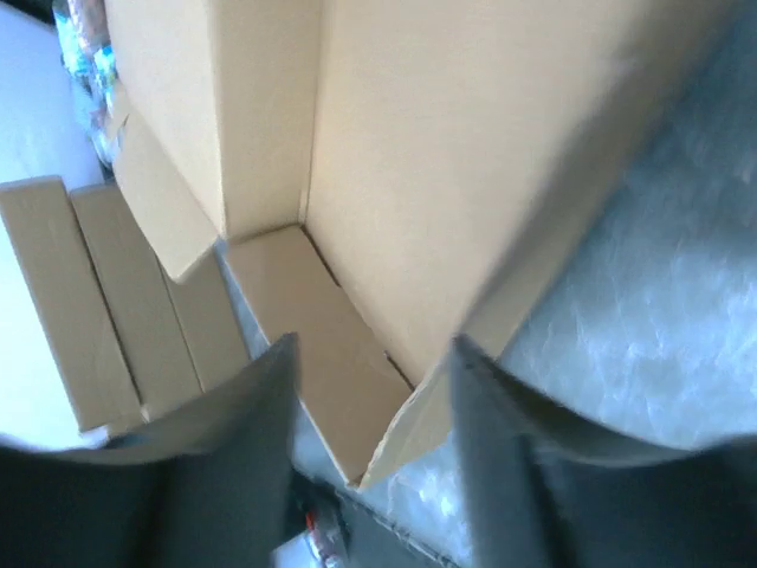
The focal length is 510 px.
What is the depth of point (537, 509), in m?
0.065
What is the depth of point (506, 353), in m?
0.239
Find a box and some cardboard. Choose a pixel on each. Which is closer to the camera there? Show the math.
Box: pixel (396, 141), depth ≈ 24.8 cm
Cardboard: pixel (34, 206), depth ≈ 51.2 cm
Depths: 24.8 < 51.2
Closer to the camera: box
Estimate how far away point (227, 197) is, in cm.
32.5
